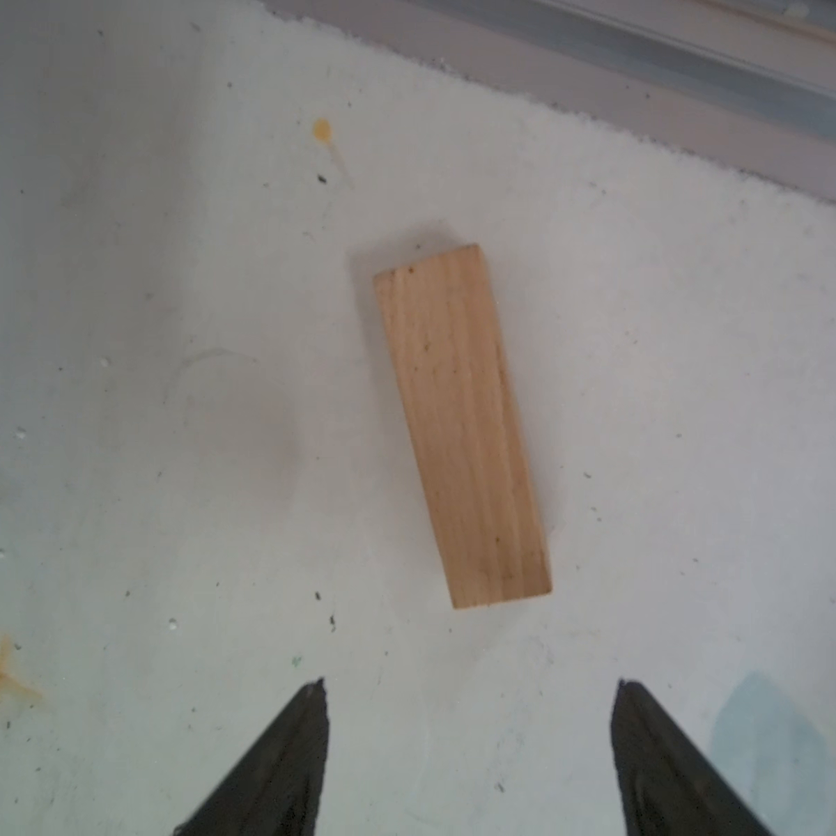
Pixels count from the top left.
- remaining fingertip advance to the stray tan bar located at (463, 427): 35 millimeters
- remaining fingertip advance to the metal rail located at (829, 95): 75 millimeters
- the metal rail located at (829, 95) L/R of the gripper: right
- Wrist image vertical direction from the tool axis for the stray tan bar located at (463, 427): up
- tool-frame up/down offset to the metal rail located at (829, 95): up: 107 millimeters
